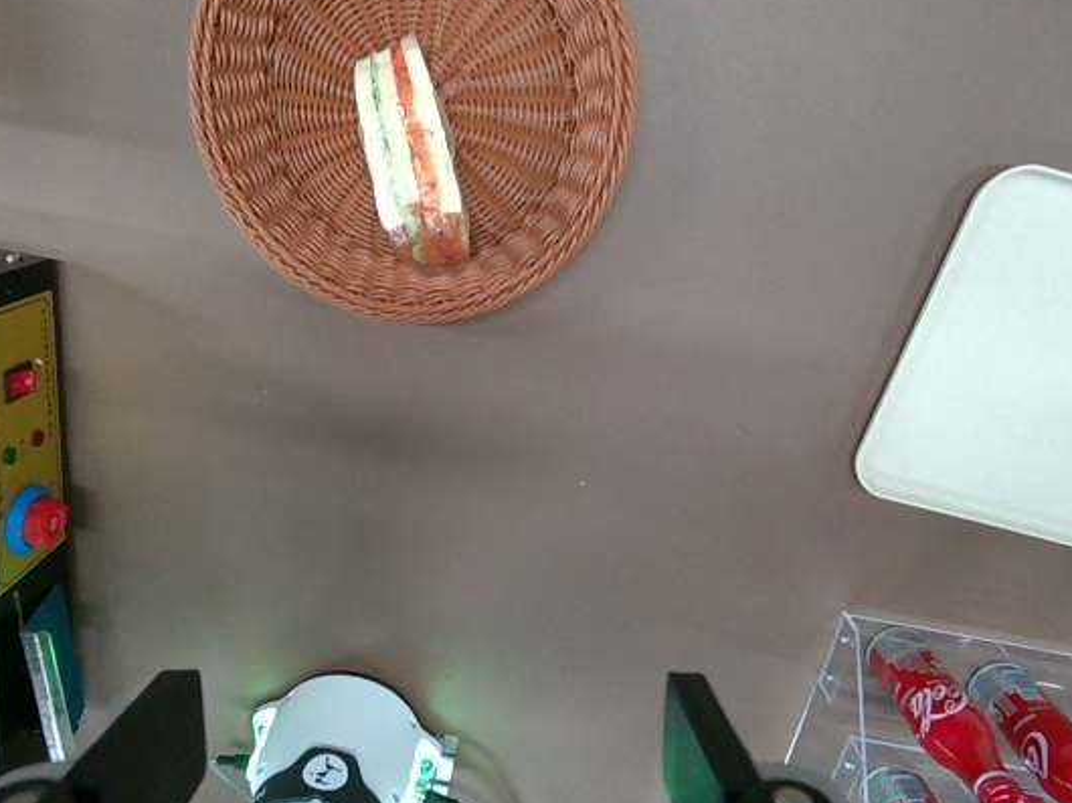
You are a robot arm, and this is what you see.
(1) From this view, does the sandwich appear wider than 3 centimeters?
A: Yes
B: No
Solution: A: Yes
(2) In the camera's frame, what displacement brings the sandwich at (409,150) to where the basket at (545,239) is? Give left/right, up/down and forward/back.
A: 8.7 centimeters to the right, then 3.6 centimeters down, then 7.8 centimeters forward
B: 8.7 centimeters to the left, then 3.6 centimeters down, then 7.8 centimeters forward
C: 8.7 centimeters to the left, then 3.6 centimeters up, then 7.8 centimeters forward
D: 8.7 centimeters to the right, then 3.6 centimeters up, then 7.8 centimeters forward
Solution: A: 8.7 centimeters to the right, then 3.6 centimeters down, then 7.8 centimeters forward
